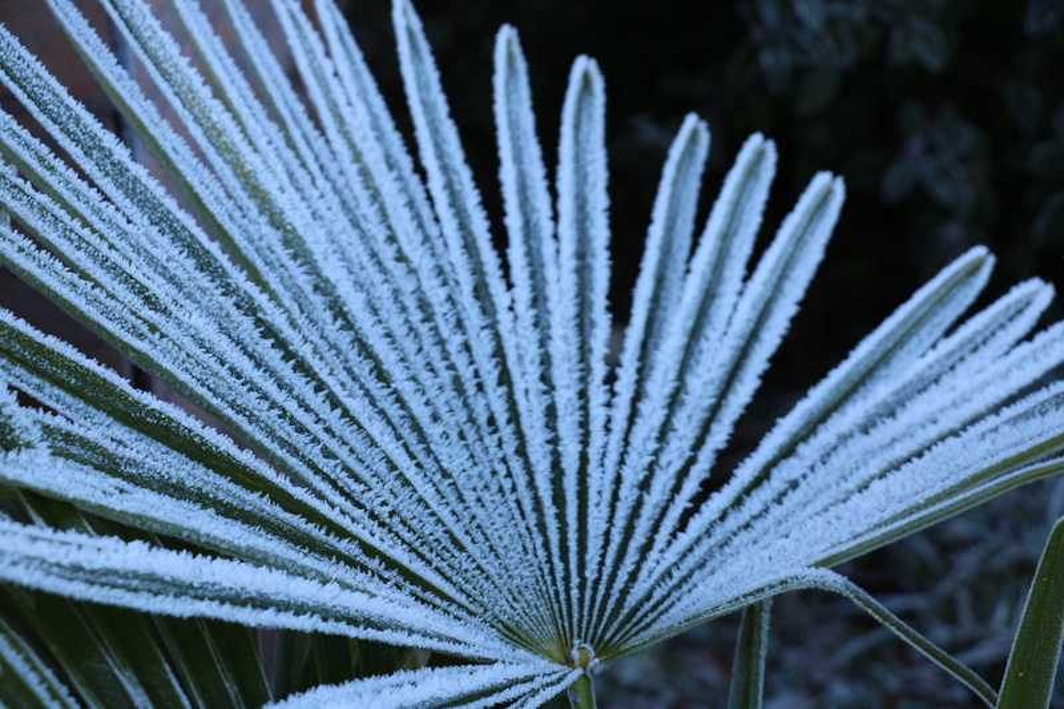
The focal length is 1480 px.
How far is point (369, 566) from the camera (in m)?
0.726
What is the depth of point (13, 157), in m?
0.714
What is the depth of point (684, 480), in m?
0.833
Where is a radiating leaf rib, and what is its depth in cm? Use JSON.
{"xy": [530, 278], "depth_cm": 87.1}
